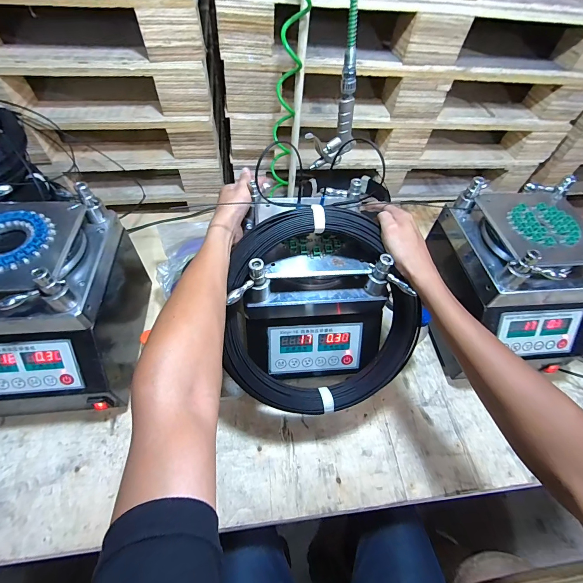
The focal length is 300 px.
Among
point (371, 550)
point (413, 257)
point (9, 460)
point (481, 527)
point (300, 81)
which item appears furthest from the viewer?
point (481, 527)

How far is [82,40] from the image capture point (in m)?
0.781

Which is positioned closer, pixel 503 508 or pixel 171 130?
pixel 171 130

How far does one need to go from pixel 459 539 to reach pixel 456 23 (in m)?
1.526

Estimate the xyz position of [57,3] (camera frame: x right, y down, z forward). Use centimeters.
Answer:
(-46.7, -57.5, 60.9)

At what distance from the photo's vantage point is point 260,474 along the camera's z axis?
0.519 m

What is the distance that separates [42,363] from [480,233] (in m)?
0.746

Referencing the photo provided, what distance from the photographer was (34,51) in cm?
69.1

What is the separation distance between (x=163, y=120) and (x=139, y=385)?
2.589ft

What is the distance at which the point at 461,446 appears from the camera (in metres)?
0.561

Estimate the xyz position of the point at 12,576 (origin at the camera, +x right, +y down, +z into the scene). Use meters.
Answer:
(-0.873, 0.893, 0.954)

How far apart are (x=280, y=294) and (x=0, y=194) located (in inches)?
19.32

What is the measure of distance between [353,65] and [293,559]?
1.385 metres

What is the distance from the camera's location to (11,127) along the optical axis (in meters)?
0.657

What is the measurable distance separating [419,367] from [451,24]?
2.532ft

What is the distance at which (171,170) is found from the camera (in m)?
0.923

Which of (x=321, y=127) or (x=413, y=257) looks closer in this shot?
(x=413, y=257)

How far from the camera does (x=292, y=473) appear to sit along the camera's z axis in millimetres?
523

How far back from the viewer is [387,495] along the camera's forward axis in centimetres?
51.1

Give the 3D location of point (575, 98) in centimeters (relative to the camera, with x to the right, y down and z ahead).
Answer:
(80.3, -54.6, 86.1)

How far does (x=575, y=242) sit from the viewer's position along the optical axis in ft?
1.606

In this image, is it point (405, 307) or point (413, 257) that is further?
point (405, 307)

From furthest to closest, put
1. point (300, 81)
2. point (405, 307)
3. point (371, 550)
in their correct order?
point (300, 81) > point (371, 550) > point (405, 307)
